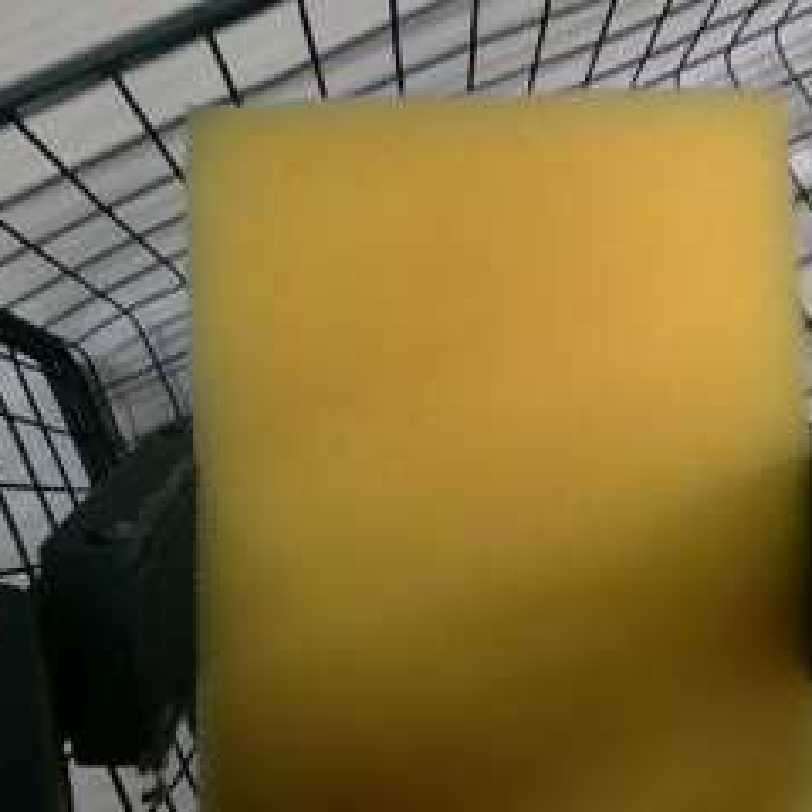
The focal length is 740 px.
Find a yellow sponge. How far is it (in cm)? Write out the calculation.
Pixel: (499, 397)
Edge pixels: (202, 463), (807, 451)
Apparent span = √((807 - 202)² + (463 - 451)²) = 605 px
True span ≈ 6.0 cm
Distance from the camera = focal length × true span / apparent span = 740 × 6.0 / 605 = 7.3 cm
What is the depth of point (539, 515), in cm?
7.1
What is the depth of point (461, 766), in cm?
7.0
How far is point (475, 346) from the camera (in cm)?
7.1
